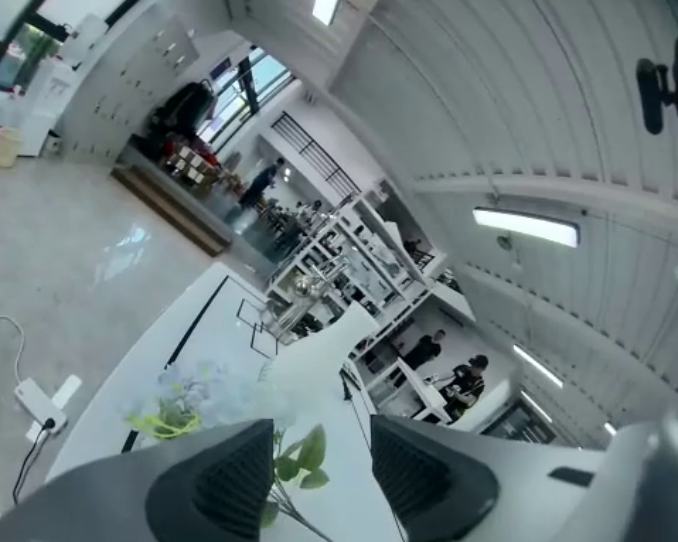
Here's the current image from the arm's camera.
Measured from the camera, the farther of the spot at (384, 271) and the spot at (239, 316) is the spot at (384, 271).
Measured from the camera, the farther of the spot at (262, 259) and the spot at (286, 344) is the spot at (262, 259).
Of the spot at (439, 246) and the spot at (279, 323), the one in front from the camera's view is the spot at (279, 323).
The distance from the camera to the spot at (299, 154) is 6.3 m.
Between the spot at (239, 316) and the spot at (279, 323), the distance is 0.1 m.
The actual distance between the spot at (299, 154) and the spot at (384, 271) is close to 5.2 m.
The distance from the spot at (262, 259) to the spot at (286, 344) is 2.9 m.
